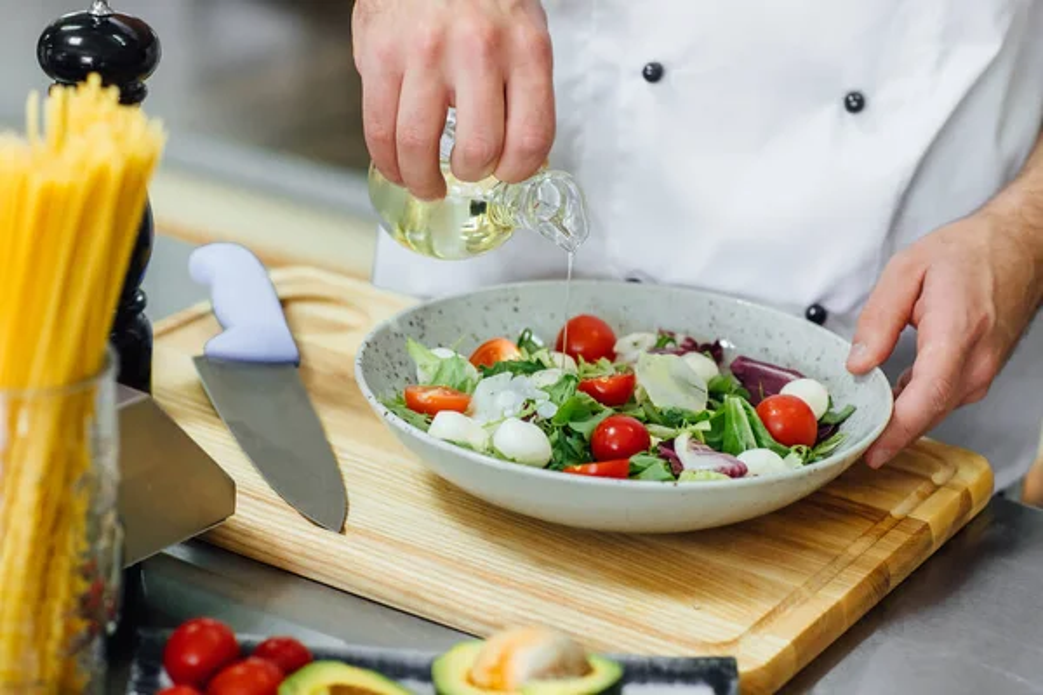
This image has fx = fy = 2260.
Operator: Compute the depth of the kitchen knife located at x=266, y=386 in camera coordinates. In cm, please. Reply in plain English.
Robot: The depth of the kitchen knife located at x=266, y=386 is 124 centimeters.
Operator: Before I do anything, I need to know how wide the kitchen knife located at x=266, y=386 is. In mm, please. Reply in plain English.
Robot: Edge to edge, the kitchen knife located at x=266, y=386 spans 49 millimeters.
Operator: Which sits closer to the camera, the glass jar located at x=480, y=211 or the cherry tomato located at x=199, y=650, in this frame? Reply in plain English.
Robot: Comparing how far the glass jar located at x=480, y=211 and the cherry tomato located at x=199, y=650 are from the camera, the nearer is the cherry tomato.
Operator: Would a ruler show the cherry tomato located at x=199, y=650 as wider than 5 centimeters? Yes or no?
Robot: no
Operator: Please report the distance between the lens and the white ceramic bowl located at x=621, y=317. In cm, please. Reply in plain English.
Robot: From the lens, the white ceramic bowl located at x=621, y=317 is about 128 centimeters away.
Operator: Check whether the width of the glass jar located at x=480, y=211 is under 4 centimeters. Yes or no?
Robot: no
